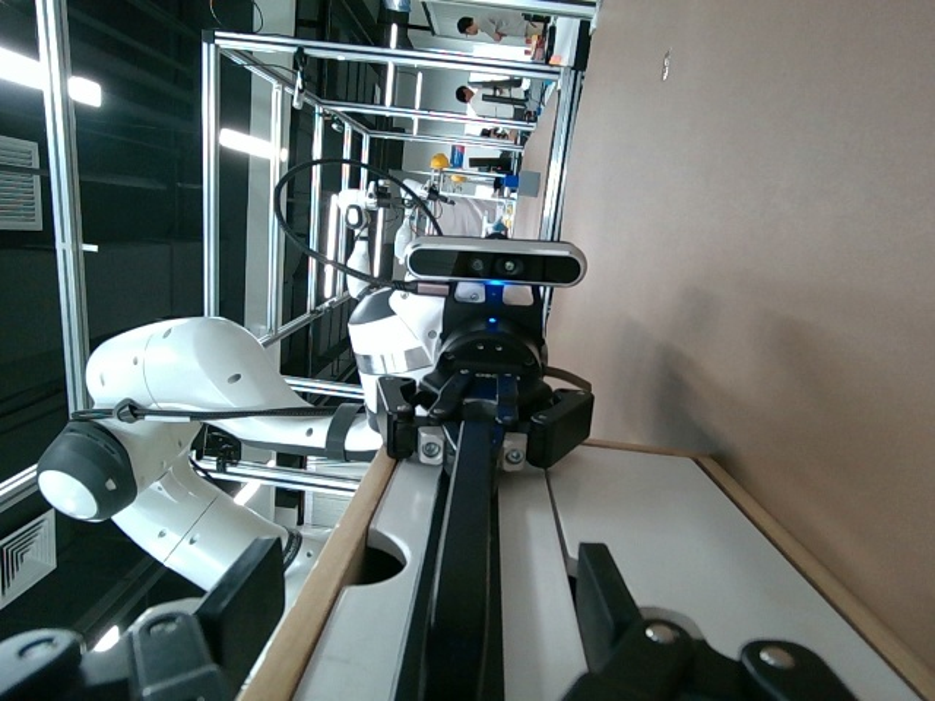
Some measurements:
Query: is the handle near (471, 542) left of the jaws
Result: No.
